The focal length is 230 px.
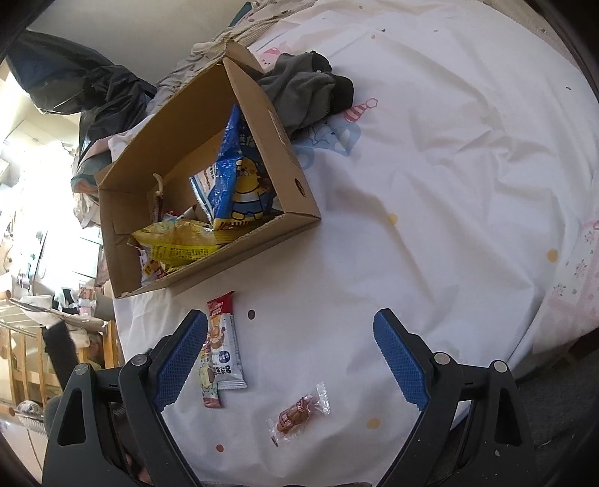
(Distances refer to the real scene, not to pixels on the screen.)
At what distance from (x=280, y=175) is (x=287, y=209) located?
33mm

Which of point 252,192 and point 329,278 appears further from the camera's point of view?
point 329,278

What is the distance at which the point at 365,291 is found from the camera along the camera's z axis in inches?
7.28

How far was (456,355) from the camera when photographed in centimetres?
12.5

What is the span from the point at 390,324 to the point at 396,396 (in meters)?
0.10

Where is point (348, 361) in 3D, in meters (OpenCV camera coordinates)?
(0.048, 0.093, 0.171)

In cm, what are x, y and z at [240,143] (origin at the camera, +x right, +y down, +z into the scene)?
(-4.0, -8.4, 16.7)

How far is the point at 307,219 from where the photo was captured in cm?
20.4

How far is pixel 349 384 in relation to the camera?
16.0 centimetres

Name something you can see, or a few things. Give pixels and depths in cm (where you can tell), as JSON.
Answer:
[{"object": "small clear-wrapped brown snack", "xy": [300, 412]}, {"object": "grey-black garment", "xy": [311, 94], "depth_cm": 24.3}, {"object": "cardboard box", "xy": [262, 244]}]

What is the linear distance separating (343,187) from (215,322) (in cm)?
19.9

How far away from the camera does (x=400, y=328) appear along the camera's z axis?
89 millimetres

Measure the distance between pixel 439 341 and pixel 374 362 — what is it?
0.06 metres

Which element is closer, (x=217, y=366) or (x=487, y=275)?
(x=487, y=275)

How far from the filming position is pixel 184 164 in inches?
12.35

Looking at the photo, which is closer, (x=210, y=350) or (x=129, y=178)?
(x=210, y=350)

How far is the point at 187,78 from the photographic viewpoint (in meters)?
0.82

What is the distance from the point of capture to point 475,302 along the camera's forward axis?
130 millimetres
